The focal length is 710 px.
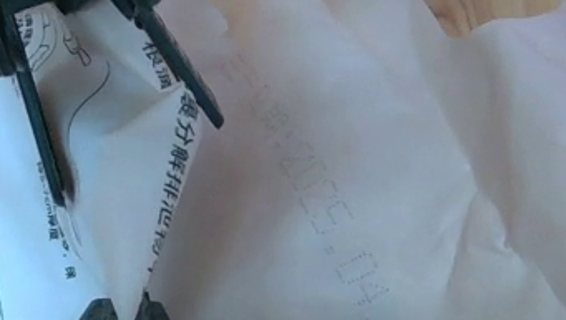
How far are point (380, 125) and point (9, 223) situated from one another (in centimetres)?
8.3

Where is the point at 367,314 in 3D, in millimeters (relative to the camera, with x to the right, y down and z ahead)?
(15, 29, 137)

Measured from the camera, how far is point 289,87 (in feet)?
0.52

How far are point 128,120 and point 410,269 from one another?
5.9 centimetres

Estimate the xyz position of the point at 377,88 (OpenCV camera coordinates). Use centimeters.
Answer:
(1.8, -1.4, 15.4)

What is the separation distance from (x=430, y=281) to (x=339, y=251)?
1.7 cm

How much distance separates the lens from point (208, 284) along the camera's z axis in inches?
5.65

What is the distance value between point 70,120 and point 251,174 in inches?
1.54

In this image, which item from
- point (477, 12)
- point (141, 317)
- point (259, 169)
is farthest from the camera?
point (477, 12)

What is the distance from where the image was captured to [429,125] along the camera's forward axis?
147mm

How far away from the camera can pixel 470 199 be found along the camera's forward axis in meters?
0.14

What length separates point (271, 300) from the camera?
5.54 inches

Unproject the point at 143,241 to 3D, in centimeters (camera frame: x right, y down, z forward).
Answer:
(-2.5, 1.4, 12.4)

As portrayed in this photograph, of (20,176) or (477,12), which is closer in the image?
(20,176)

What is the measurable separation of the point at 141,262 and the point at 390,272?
0.05 meters

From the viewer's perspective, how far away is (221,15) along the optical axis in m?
0.17

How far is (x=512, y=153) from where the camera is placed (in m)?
0.14

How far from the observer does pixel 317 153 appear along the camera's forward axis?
0.15 metres

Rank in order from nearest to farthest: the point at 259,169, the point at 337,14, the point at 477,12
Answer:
the point at 259,169 < the point at 337,14 < the point at 477,12

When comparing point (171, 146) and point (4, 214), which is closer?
point (171, 146)

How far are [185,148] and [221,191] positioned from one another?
0.02m

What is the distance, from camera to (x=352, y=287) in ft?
0.45

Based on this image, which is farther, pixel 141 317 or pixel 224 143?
pixel 224 143
